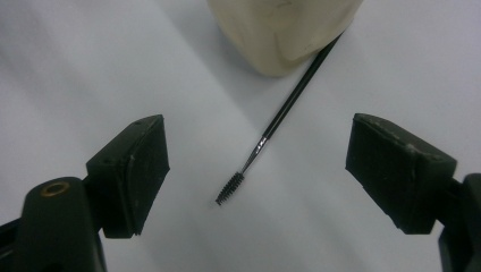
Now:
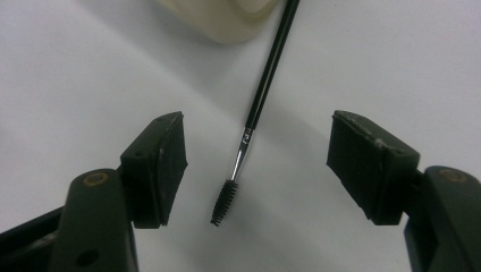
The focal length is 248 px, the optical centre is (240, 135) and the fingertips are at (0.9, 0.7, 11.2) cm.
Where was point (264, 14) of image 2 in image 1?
[297, 62]
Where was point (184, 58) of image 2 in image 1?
[232, 78]
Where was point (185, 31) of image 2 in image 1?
[238, 60]
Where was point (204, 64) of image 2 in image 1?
[246, 86]
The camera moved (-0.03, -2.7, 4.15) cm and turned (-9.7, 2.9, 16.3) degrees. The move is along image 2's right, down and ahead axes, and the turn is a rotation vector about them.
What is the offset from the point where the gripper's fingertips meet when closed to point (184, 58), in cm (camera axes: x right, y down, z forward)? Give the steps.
Match in image 1: (232, 78)
Lens distortion: small
Without the rotation = (232, 78) rotated by (9.7, -2.9, -16.3) degrees = (196, 39)
Parallax in y = 39 − 58 = -19 px
Pixels from centre = 39 − 135 = -96 px
Depth = (focal length × move down − pixels from centre × move ahead) ÷ parallax = (248 × (-2.7) − (-96) × 4.15) ÷ (-19) = (-669.6 − (-398.4)) ÷ (-19) = -271.2 ÷ (-19) = 14.3 cm
Right of the camera = (x − centre x) × depth ÷ focal length = (184 − 240) × 14.3 ÷ 248 = -3.2 cm
Down from the camera = (y − centre y) × depth ÷ focal length = (58 − 135) × 14.3 ÷ 248 = -4.4 cm
Offset = (right, down, depth) − fingertips = (-3.2, -4.4, 14.3) − (0.9, 0.7, 11.2) = (-4.1, -5.1, 3.1) cm
Between the fingers? no
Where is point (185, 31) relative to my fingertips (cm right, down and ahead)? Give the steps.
Match in image 1: (238, 60)
Lens distortion: small
Without the rotation = (238, 60) rotated by (9.7, -2.9, -16.3) degrees = (196, 17)
Parallax in y = 17 − 31 = -14 px
Pixels from centre = 17 − 135 = -118 px
Depth = (focal length × move down − pixels from centre × move ahead) ÷ parallax = (248 × (-2.7) − (-118) × 4.15) ÷ (-14) = (-669.6 − (-489.7)) ÷ (-14) = -179.9 ÷ (-14) = 12.8 cm
Right of the camera = (x − centre x) × depth ÷ focal length = (185 − 240) × 12.8 ÷ 248 = -2.8 cm
Down from the camera = (y − centre y) × depth ÷ focal length = (31 − 135) × 12.8 ÷ 248 = -5.4 cm
Offset = (right, down, depth) − fingertips = (-2.8, -5.4, 12.8) − (0.9, 0.7, 11.2) = (-3.7, -6.1, 1.6) cm
Between the fingers? no
